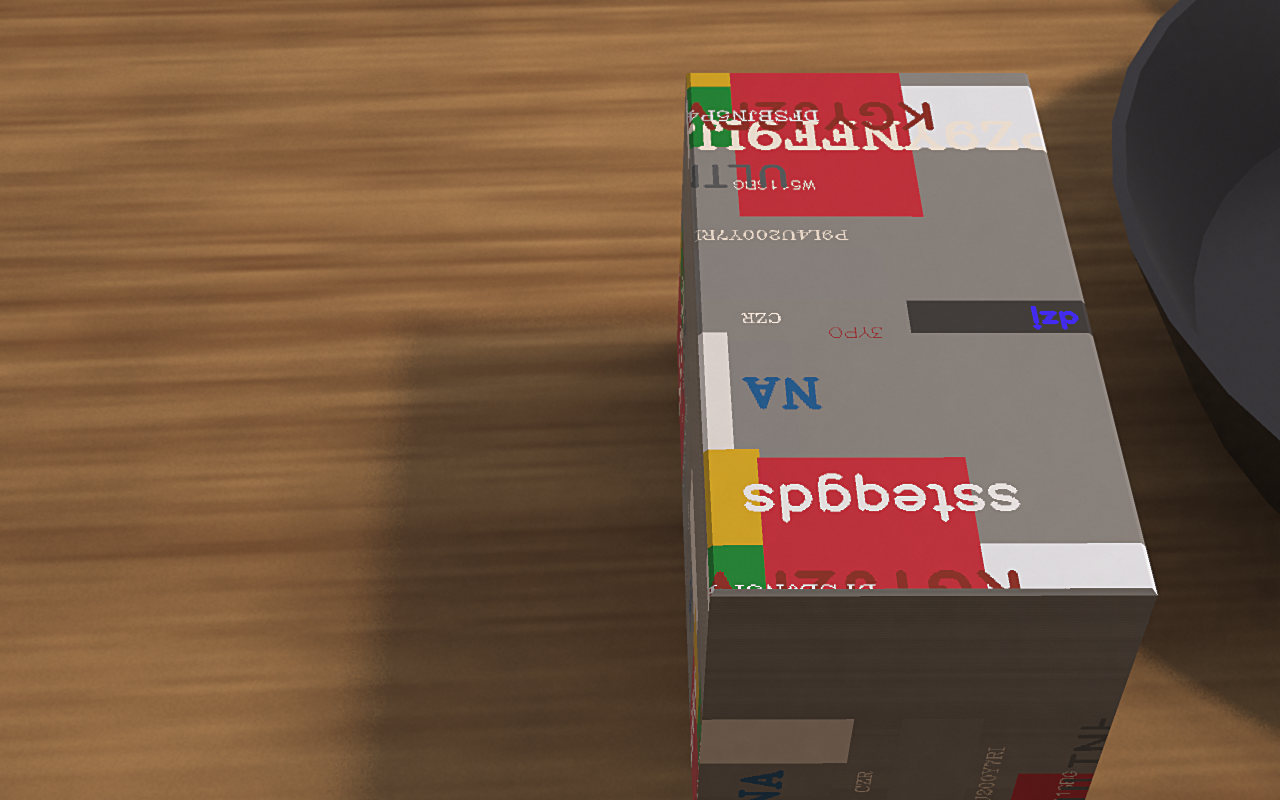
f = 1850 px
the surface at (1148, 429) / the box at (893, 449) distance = 13 cm
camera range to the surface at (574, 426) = 41 cm
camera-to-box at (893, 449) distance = 30 cm
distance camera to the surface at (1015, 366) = 31 cm
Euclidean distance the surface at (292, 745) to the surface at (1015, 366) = 15 cm
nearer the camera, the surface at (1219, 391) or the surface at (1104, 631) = the surface at (1104, 631)
